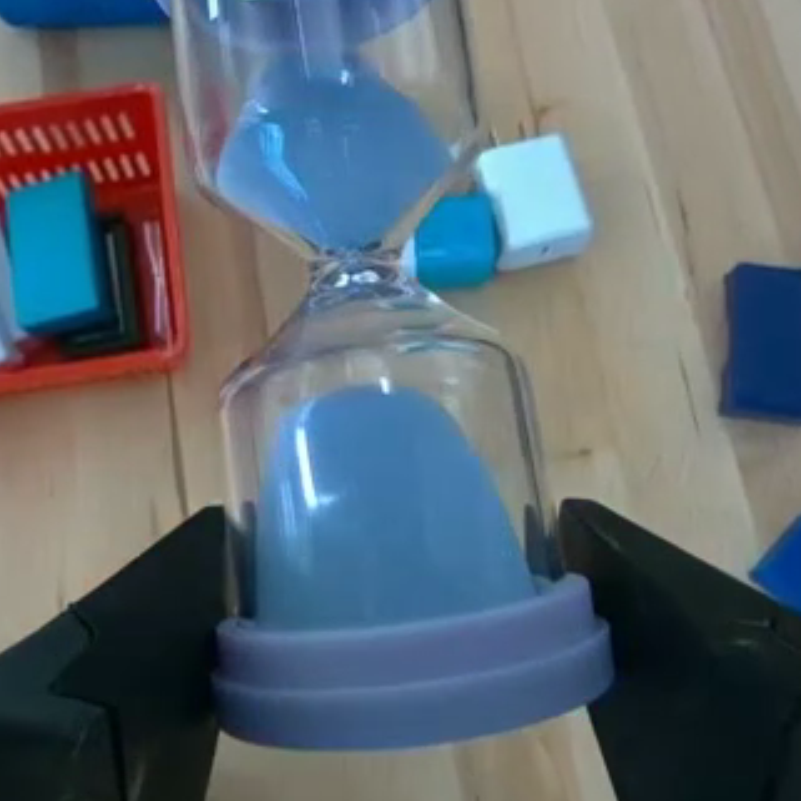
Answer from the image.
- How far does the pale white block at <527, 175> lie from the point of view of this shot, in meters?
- It's 0.319 meters away.
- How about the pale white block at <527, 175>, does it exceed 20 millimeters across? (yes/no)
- Yes.
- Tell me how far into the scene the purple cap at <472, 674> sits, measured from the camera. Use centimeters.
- It's roughly 7.2 centimeters from the lens.
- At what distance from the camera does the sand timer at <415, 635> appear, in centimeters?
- Looks like 7.2 centimeters.
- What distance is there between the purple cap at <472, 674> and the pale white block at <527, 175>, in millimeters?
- 279 millimeters or so.
